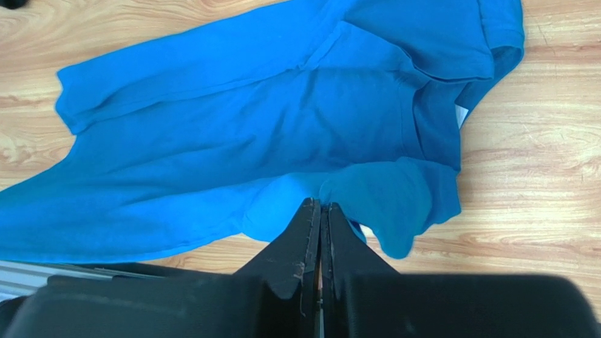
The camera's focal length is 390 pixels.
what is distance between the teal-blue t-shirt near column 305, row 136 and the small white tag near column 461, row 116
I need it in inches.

6.6

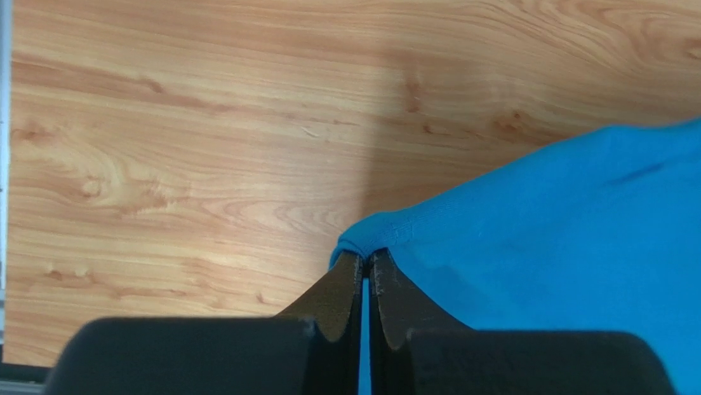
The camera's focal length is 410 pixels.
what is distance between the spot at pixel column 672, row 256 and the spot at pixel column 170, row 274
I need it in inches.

16.3

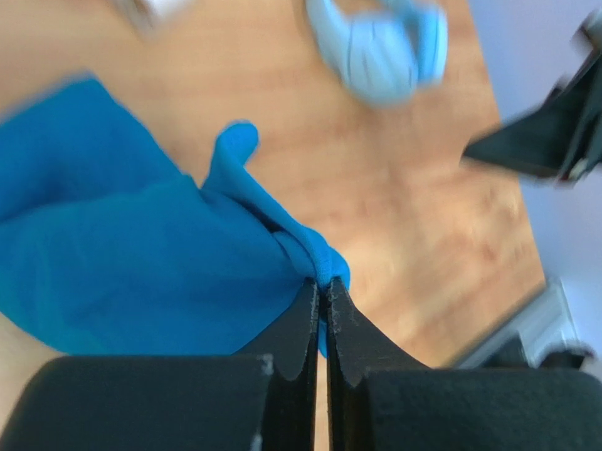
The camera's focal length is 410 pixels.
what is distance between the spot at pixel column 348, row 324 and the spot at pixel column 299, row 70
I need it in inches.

18.6

